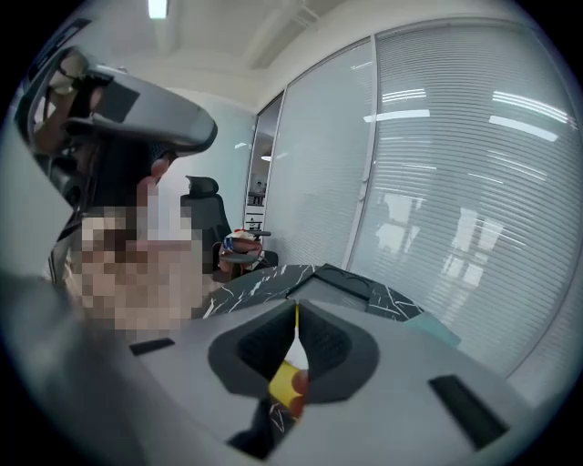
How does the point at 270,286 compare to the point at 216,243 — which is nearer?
the point at 270,286

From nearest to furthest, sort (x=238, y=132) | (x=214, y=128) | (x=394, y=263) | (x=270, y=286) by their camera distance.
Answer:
1. (x=214, y=128)
2. (x=270, y=286)
3. (x=394, y=263)
4. (x=238, y=132)

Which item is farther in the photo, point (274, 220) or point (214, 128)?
point (274, 220)

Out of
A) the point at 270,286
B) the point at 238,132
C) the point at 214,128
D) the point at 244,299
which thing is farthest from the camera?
the point at 238,132

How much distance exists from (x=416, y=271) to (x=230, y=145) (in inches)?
99.43

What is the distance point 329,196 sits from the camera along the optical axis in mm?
840

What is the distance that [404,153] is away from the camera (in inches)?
18.81

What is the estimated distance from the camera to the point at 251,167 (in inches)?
83.14

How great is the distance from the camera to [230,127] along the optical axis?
1702mm

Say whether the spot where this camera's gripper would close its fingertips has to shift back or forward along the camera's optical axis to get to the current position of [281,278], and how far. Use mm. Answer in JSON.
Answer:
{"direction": "forward", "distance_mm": 440}

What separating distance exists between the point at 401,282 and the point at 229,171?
93.85 inches

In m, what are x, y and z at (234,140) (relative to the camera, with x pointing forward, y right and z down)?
(1.816, -0.946, -1.416)

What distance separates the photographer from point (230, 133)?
5.690ft

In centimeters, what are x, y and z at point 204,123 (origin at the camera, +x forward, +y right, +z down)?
(6.2, -5.5, -6.6)

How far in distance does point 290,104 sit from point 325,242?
4.771 feet

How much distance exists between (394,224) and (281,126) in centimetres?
143.6

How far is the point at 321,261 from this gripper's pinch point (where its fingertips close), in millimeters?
836

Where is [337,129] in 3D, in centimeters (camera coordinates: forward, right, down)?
(75.2, 27.5, -65.9)

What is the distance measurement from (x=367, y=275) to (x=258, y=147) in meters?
2.39

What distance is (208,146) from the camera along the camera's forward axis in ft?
0.25

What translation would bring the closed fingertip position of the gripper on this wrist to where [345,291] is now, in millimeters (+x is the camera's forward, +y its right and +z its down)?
(314, 175, 150)

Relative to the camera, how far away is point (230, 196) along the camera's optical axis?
206.1 centimetres

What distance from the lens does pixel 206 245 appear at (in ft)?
2.92

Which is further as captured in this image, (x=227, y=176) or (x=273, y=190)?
(x=227, y=176)

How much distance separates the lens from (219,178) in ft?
6.15

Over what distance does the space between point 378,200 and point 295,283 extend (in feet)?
1.80

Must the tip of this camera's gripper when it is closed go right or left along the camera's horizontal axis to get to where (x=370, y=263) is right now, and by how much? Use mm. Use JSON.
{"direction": "right", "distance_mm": 393}
